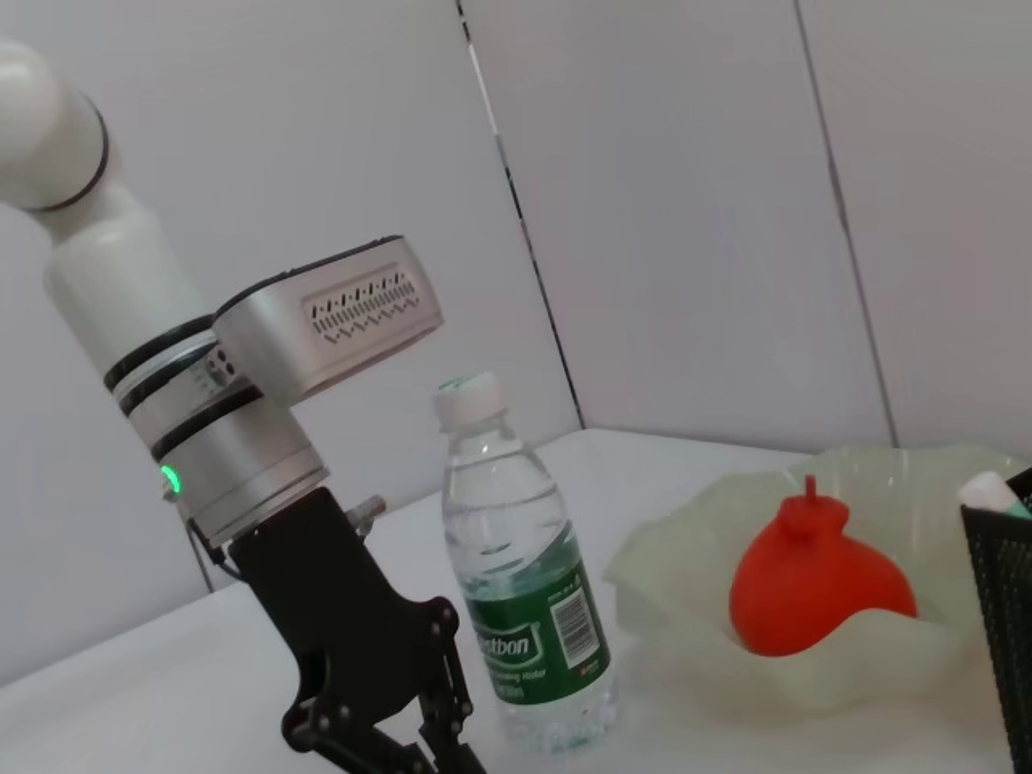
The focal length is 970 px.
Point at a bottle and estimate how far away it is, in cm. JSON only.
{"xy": [513, 552], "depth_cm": 44.6}
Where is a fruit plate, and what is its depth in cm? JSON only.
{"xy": [671, 571], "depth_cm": 53.2}
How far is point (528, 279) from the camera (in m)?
1.010
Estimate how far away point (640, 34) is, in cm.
75.9
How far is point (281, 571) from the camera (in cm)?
36.9
